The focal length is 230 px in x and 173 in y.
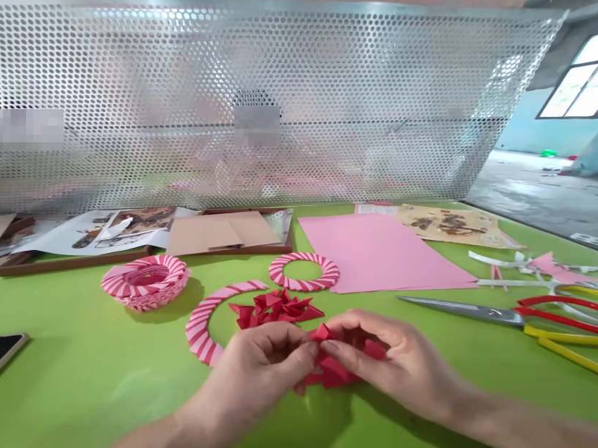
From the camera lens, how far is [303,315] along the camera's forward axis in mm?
281

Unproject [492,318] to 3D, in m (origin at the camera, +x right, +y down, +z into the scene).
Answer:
(0.221, 0.144, 0.292)

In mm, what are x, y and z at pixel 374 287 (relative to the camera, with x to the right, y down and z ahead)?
(105, 119, 340)

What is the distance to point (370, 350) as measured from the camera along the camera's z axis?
22.3 cm

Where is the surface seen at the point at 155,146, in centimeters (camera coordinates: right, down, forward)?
(-64.8, -47.1, 95.9)

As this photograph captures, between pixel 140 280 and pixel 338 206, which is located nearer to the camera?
pixel 140 280

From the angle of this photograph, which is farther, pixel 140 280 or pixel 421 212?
pixel 421 212

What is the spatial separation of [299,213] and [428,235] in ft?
0.924

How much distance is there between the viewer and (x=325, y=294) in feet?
1.068

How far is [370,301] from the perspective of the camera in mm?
316

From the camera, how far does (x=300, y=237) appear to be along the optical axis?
0.478m

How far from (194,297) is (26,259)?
34.7 centimetres

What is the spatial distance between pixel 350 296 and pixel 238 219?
12.22 inches

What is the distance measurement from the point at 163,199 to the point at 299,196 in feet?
1.294

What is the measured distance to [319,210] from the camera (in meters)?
0.605

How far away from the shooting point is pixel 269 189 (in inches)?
29.84

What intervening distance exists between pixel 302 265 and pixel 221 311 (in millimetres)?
152

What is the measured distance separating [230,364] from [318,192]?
655mm

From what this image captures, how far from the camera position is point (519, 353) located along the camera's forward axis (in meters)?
0.258

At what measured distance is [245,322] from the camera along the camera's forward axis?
0.862 ft
